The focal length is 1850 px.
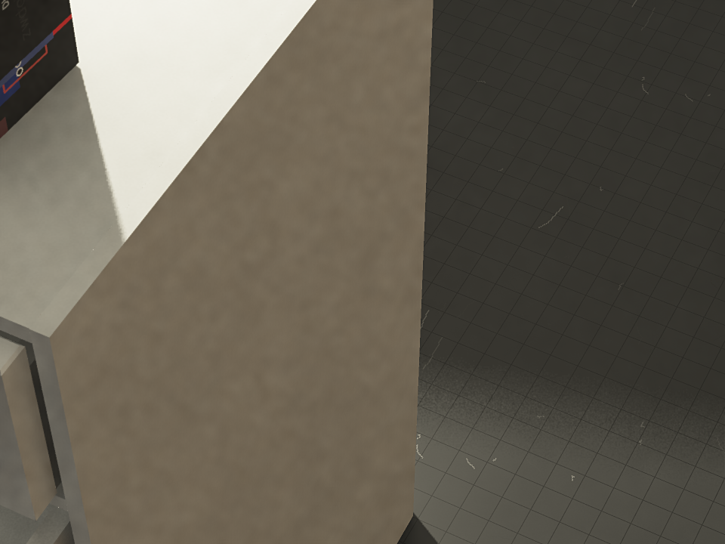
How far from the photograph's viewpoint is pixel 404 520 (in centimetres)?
99.0

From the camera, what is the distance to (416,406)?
3.046 ft

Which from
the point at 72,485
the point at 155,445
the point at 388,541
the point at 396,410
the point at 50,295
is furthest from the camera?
the point at 388,541

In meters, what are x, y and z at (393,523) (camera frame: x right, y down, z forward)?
(0.016, 0.132, 0.970)

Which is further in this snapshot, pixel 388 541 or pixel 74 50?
pixel 388 541

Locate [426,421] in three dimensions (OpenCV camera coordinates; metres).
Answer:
(0.036, 0.085, 1.046)

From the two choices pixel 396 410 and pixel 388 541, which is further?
pixel 388 541

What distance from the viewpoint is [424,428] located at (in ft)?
3.42

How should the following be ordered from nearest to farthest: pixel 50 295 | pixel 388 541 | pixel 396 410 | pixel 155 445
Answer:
pixel 50 295
pixel 155 445
pixel 396 410
pixel 388 541

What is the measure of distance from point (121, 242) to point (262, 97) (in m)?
0.09

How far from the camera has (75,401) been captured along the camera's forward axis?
553 mm

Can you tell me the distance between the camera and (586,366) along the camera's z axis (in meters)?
1.07

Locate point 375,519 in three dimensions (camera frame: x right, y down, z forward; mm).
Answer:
(7, 125, 933)

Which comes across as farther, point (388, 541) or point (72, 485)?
point (388, 541)

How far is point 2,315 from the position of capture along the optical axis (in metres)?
0.53

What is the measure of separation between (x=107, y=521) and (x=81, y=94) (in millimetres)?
140

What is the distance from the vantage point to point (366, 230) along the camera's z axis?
0.75 m

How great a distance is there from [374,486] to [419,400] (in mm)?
154

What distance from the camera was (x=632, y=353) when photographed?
1.08 meters

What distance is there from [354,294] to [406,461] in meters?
0.20

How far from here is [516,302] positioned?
1104mm

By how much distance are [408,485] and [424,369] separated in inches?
4.55

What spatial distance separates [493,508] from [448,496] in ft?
0.08
